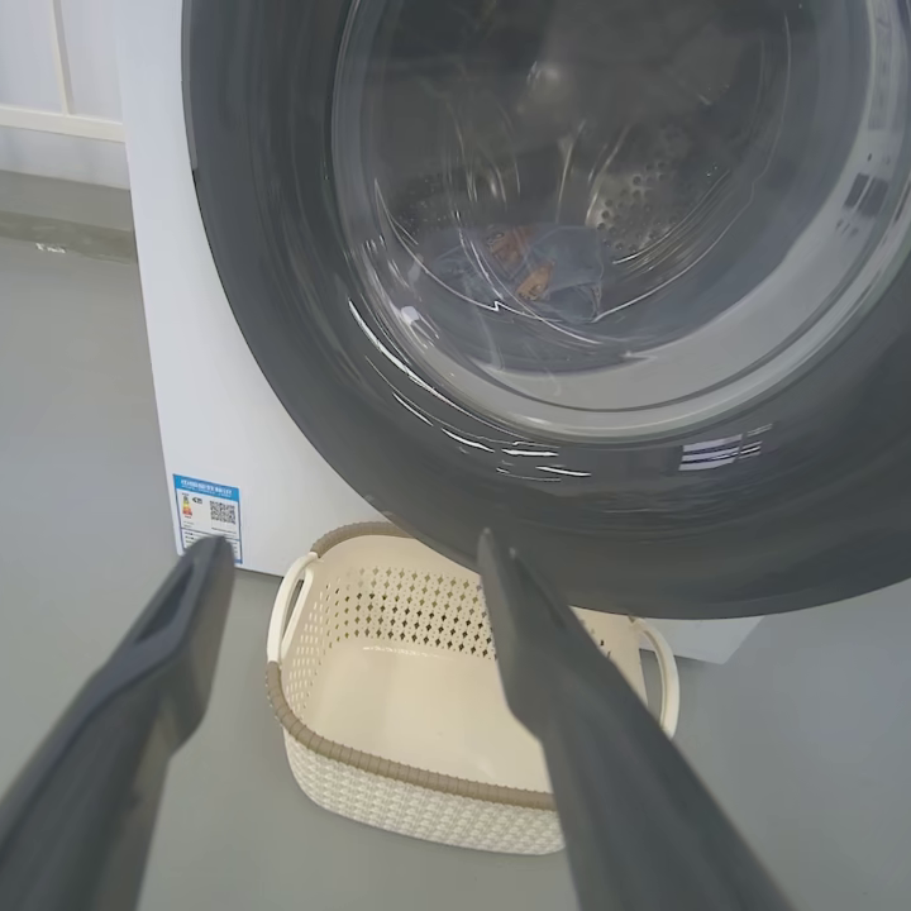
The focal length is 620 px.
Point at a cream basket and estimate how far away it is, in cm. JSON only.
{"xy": [358, 704], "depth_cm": 54.5}
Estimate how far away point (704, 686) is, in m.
0.588
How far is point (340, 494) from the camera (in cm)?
53.8
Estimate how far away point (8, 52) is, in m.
1.019
